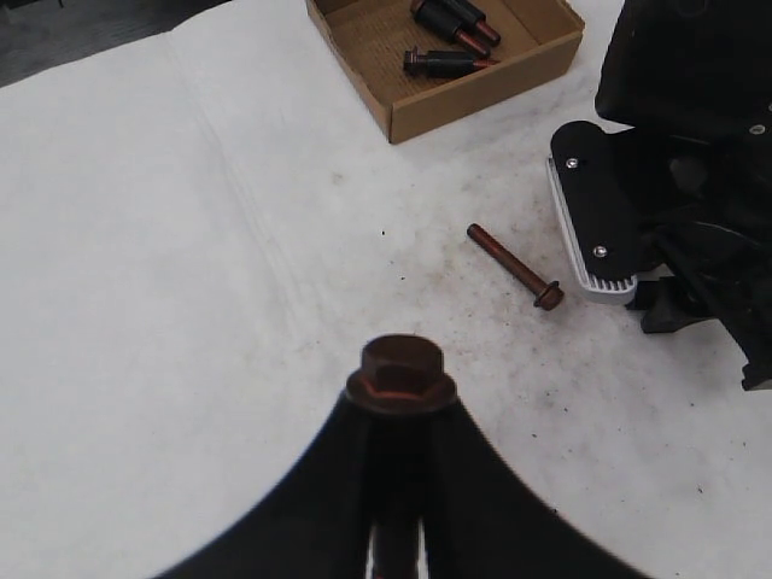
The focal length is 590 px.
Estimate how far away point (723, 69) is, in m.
0.206
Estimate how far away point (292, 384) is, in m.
0.347
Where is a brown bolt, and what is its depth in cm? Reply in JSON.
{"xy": [548, 294], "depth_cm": 35.6}
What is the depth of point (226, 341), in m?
0.359
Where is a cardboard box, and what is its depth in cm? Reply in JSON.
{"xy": [368, 33], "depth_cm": 47.6}
